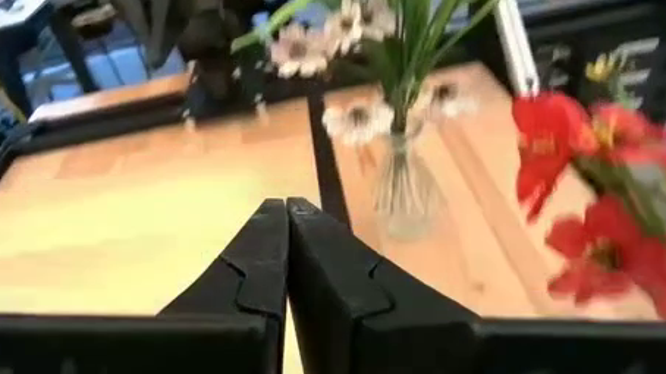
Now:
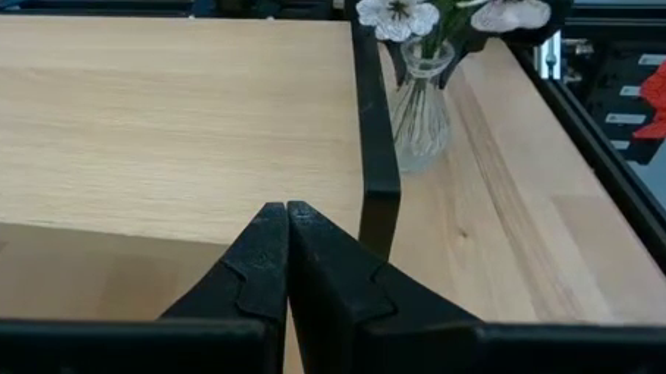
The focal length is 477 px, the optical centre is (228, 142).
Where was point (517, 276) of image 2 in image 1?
hidden
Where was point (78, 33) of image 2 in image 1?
[86, 198]
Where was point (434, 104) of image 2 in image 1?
[418, 171]
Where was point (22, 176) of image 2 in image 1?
out of view
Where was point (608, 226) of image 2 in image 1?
hidden
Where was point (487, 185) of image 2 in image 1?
[493, 231]
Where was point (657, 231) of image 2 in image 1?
hidden
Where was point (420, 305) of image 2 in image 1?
on the gripper
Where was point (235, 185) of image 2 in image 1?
hidden
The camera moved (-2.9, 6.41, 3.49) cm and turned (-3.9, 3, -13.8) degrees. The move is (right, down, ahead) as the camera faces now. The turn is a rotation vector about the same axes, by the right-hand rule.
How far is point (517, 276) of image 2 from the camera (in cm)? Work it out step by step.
Match in image 1: hidden, so can't triangulate
Estimated depth ~ 32.8 cm
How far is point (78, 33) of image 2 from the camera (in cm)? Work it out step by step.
Match in image 1: (86, 198)
Lens distortion: small
Without the rotation = (86, 198) rotated by (3.9, -3, 13.8) degrees = (54, 127)
Parallax in y = 127 - 33 = 94 px
Pixels from centre = 127 - 142 = -15 px
Depth = (focal length * move down - pixels from centre * move ahead) / parallax = (477 * 6.41 - (-15) * 3.49) / 94 = (3057.57 - (-52.35)) / 94 = 3109.92 / 94 = 33.1 cm
